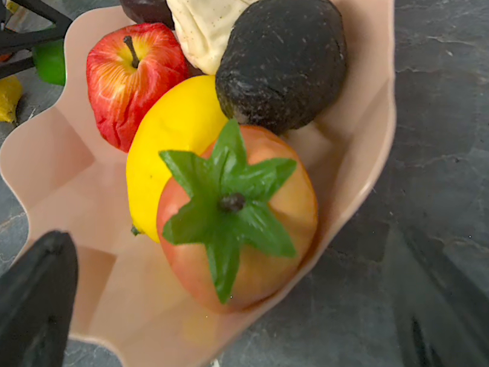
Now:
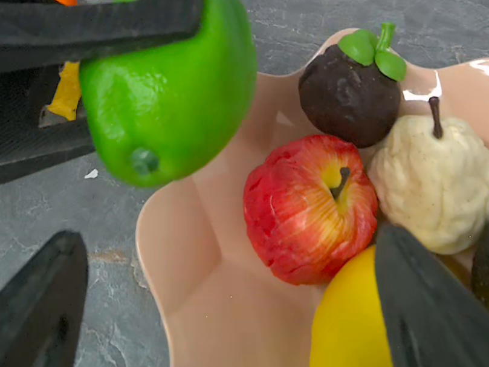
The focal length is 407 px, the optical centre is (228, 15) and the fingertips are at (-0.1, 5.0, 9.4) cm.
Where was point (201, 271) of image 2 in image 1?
[68, 173]
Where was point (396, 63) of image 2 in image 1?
out of view
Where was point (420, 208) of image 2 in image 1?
[190, 41]
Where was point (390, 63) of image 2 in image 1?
out of view
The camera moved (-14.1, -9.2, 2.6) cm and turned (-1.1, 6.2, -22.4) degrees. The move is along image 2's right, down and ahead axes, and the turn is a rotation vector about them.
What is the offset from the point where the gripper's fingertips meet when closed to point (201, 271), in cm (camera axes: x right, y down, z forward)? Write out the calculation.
Match in image 1: (68, 173)
Lens distortion: small
Without the rotation = (68, 173) rotated by (1.1, -6.2, 22.4) degrees = (-34, 88)
Disparity in x = -34 − 201 = -235 px
Pixels from centre = -34 − 228 = -262 px
Depth = (focal length × move right − pixels from centre × move ahead) ÷ disparity = (407 × (-14.1) − (-262) × 2.6) ÷ (-235) = (-5738.7 − (-681.2)) ÷ (-235) = -5057.5 ÷ (-235) = 21.5 cm
Right of the camera ≈ -1.4 cm
Down from the camera ≈ 12.7 cm
Offset = (right, down, depth) − fingertips = (-1.4, 12.7, 21.5) − (-0.1, 5.0, 9.4) = (-1.3, 7.7, 12.1) cm
Between the fingers? no
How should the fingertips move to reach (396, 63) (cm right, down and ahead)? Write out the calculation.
Match in image 1: out of view, so can't triangulate
Estimated depth ≈ 23.3 cm
Right of the camera = (x − centre x) × depth ÷ focal length = (396 − 228) × 23.3 ÷ 407 = 9.6 cm
Down from the camera = (y − centre y) × depth ÷ focal length = (63 − 15) × 23.3 ÷ 407 = 2.7 cm
Offset = (right, down, depth) − fingertips = (9.6, 2.7, 23.3) − (-0.1, 5.0, 9.4) = (9.7, -2.3, 13.9) cm
Between the fingers? no
